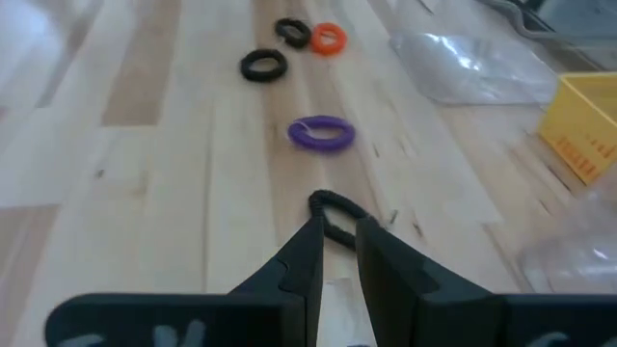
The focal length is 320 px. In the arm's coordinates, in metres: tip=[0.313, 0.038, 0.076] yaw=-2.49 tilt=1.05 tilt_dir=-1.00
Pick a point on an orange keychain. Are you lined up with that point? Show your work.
Orange keychain: pixel (328, 40)
Where the gripper would land if it went straight down: (309, 310)
Gap right in the image ≈ 0.022 m
Gap up in the image ≈ 0.310 m
Image right, in the arm's axes = (cos(yaw), sin(yaw)) = (cos(-2.49), sin(-2.49)) = (-0.795, -0.606)
Image up, in the arm's axes = (-sin(yaw), cos(yaw)) = (0.606, -0.795)
Move = gap right · image right + gap up · image up = 0.022 · (-0.795, -0.606) + 0.310 · (0.606, -0.795) = (0.170, -0.260) m
Goal = tip + move = (0.313, 0.038) + (0.170, -0.260) = (0.483, -0.222) m
Length of the move = √(0.170² + (-0.260)²) = 0.311 m
Lined up (within 0.02 m)? 0.311 ≥ 0.02, so no
